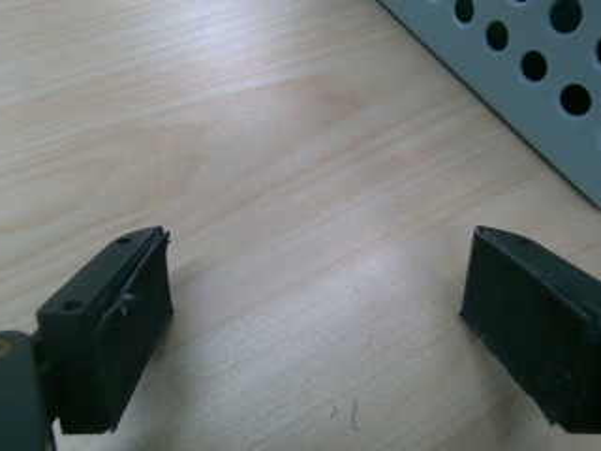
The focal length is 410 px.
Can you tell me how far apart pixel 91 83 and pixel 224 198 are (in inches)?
2.65

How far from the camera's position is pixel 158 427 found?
9.1 centimetres

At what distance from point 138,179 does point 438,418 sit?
106mm

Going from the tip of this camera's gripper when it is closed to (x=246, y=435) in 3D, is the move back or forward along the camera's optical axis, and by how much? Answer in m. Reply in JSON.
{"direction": "back", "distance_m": 0.021}

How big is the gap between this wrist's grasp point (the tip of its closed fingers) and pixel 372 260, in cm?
1.8

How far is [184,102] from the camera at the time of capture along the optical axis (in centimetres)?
14.0

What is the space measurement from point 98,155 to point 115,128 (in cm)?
1.2

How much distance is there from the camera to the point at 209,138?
0.441 feet

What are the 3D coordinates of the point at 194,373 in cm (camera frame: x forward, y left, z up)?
(9.8, 2.6, -3.6)

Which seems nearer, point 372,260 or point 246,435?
point 246,435

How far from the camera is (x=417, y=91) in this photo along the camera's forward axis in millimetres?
153

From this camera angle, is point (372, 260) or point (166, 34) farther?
point (166, 34)

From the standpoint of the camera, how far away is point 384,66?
157 mm

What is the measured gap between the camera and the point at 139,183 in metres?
0.124

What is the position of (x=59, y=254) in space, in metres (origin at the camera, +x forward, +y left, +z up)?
(0.109, 0.067, -0.008)

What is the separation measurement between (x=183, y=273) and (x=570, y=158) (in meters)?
0.123

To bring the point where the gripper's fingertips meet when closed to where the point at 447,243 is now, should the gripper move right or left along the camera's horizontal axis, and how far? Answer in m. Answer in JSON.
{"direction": "right", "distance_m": 0.040}

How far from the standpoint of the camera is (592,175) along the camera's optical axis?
0.127 metres

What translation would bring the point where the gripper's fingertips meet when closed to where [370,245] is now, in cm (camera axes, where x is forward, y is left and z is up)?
(0.7, -1.7, 0.2)

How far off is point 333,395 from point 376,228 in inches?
1.95

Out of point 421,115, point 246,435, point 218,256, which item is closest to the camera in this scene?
point 246,435

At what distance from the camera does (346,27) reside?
166 millimetres

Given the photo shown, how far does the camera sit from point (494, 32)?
0.138 meters

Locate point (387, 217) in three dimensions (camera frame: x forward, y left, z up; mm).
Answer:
(126, -26, 3)

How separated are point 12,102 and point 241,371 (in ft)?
0.388

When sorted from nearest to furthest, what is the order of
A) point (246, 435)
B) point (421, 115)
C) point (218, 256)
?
point (246, 435) → point (218, 256) → point (421, 115)
